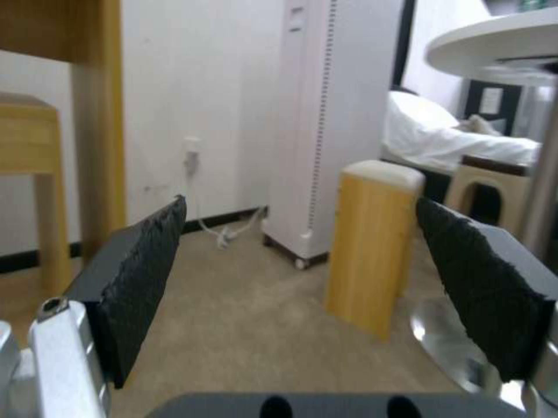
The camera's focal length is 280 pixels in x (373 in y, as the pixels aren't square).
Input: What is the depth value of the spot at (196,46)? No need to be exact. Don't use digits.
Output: One thousand three hundred seventy millimetres
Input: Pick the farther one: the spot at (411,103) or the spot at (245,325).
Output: The spot at (411,103)
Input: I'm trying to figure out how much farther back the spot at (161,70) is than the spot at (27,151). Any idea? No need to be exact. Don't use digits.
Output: Seven hundred seventy-one millimetres
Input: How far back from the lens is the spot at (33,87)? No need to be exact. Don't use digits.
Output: Nine hundred ninety-five millimetres
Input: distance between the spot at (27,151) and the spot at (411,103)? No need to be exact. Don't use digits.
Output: Two thousand two hundred ninety millimetres
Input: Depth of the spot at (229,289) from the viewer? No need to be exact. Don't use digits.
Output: One thousand one hundred nine millimetres
